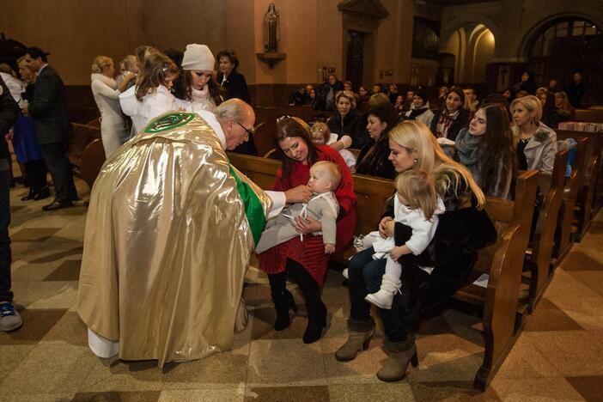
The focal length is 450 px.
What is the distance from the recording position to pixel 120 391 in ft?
7.39

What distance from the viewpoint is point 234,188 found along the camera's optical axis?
7.11 ft

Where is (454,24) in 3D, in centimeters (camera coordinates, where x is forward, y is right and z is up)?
(1752, 600, 691)

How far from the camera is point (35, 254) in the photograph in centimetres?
408

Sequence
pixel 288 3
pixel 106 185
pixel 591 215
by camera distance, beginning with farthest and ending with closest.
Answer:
1. pixel 288 3
2. pixel 591 215
3. pixel 106 185

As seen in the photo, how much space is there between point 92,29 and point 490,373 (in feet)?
32.9

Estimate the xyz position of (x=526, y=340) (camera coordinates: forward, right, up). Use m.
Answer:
(2.66, 1.34, -0.83)

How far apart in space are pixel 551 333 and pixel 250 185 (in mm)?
2059

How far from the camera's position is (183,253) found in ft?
7.07

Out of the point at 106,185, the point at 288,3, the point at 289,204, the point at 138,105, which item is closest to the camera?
the point at 106,185

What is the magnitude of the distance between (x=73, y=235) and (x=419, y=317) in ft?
11.9

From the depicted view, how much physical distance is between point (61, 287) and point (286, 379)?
83.0 inches

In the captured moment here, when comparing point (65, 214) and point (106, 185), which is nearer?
point (106, 185)

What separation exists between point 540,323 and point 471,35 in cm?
1963

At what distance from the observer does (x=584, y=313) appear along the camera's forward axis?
2990 mm

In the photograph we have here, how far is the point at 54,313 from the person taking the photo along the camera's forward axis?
3.05 m

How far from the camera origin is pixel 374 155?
10.4ft

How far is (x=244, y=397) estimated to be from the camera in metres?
2.20

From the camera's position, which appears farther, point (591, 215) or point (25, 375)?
point (591, 215)

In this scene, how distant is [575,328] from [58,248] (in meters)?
4.27

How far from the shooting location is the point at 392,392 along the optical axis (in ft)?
7.30

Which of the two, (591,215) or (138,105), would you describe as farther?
(591,215)

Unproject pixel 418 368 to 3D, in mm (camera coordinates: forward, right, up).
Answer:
(2416, 633, -902)
